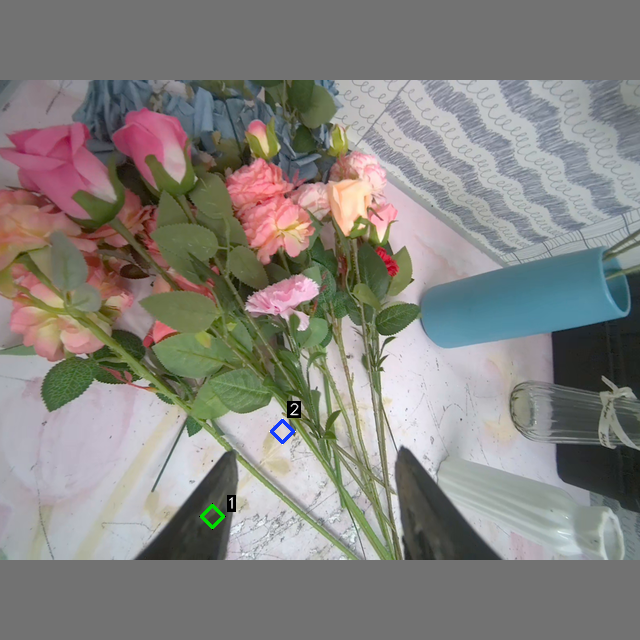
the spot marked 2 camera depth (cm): 31.1
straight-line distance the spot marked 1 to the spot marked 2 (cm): 24.8
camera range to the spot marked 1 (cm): 7.4
